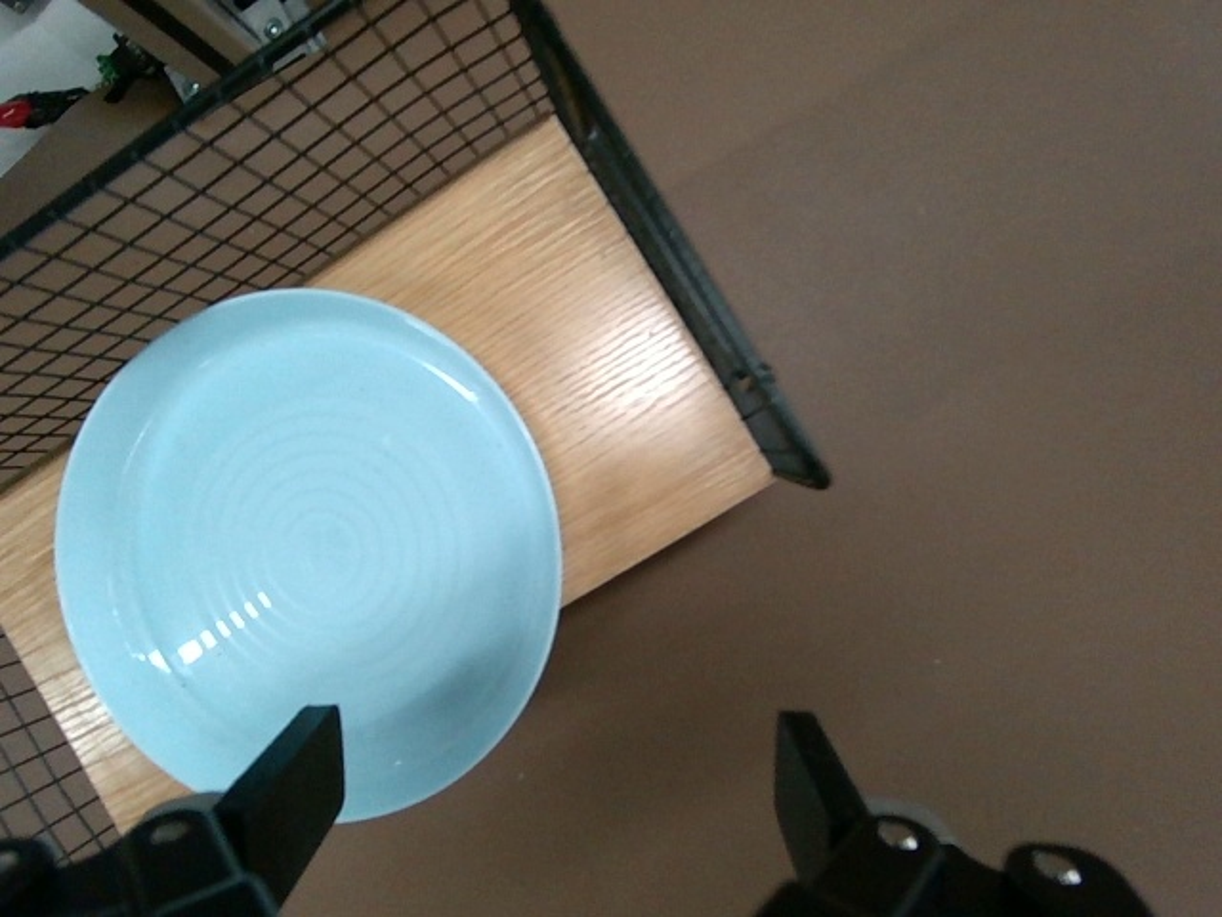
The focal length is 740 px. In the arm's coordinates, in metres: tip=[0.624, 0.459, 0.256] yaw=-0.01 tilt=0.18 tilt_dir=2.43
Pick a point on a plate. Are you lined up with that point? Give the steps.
Plate: pixel (308, 516)
Going straight down, the gripper lands at: (655, 565)
Gap right in the image ≈ -0.110 m
Gap up in the image ≈ 0.041 m
Image right, in the arm's axes = (cos(yaw), sin(yaw)) = (cos(-0.01), sin(-0.01)) = (1.000, -0.010)
Image up, in the arm's axes = (-sin(yaw), cos(yaw)) = (0.010, 1.000)
Move = gap right * image right + gap up * image up = -0.110 * (1.000, -0.010) + 0.041 * (0.010, 1.000) = (-0.110, 0.042) m
New position = tip + move = (0.624, 0.459) + (-0.110, 0.042) = (0.514, 0.501) m
Length of the move = sqrt((-0.110)^2 + 0.042^2) = 0.118 m
Lined up (within 0.02 m)? 0.118 >= 0.02, so no
